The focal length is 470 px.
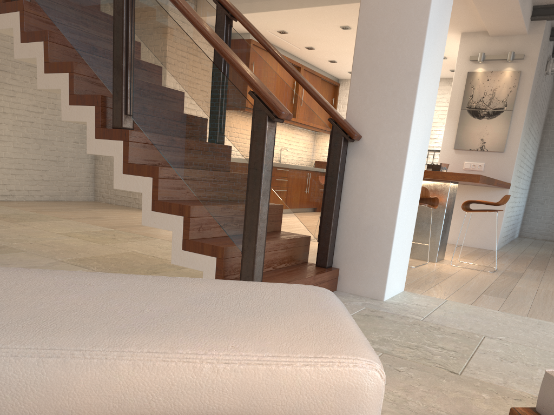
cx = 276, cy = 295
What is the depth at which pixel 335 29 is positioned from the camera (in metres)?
6.77

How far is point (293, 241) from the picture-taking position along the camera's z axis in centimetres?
315

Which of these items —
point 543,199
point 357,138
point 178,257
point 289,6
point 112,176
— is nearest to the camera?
point 178,257

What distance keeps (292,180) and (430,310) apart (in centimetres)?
129

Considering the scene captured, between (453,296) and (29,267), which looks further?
(453,296)

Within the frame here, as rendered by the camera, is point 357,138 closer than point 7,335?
No

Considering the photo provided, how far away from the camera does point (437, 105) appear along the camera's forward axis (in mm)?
9182

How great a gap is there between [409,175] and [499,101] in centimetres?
420

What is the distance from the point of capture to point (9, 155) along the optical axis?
657cm

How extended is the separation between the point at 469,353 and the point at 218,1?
2.94m

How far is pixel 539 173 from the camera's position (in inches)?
354

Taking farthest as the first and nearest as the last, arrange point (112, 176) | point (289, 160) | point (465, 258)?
point (112, 176)
point (465, 258)
point (289, 160)

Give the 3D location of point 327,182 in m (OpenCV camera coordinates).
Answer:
(0.33, -0.74, 3.12)

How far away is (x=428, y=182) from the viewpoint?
4886 mm

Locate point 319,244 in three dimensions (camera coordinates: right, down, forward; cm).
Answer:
(29, -35, 323)

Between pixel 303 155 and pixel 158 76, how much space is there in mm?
1064

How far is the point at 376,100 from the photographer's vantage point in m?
2.96

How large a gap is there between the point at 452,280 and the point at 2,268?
12.4 feet

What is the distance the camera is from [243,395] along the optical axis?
0.74 meters

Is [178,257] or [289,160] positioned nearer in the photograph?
[178,257]

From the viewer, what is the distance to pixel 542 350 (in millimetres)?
2454

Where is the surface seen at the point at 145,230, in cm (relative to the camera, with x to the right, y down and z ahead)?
(-145, -72, 522)

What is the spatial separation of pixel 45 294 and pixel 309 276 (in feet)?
7.10
